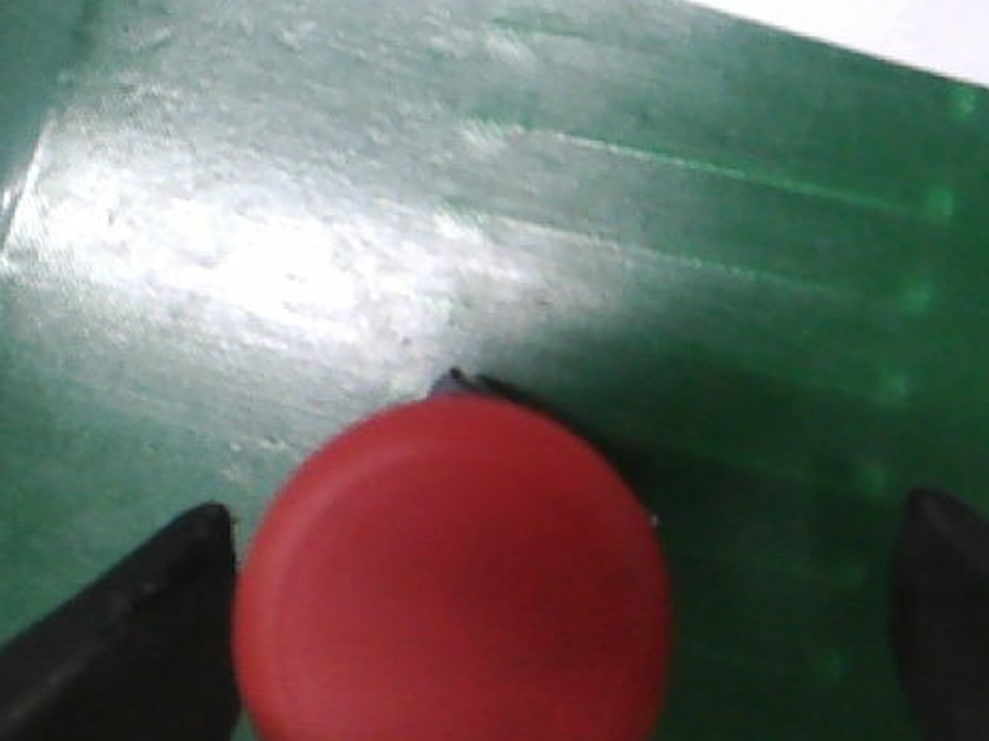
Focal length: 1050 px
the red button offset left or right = left 1cm
